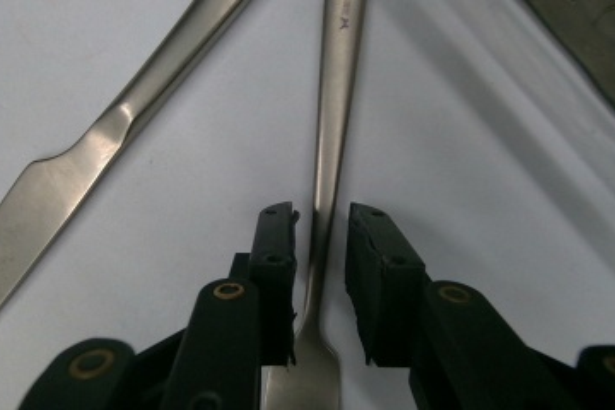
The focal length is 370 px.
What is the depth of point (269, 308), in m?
0.07
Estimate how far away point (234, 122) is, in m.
0.12
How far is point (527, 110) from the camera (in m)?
0.11
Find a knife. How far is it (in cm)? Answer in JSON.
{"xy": [55, 183], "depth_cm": 11.8}
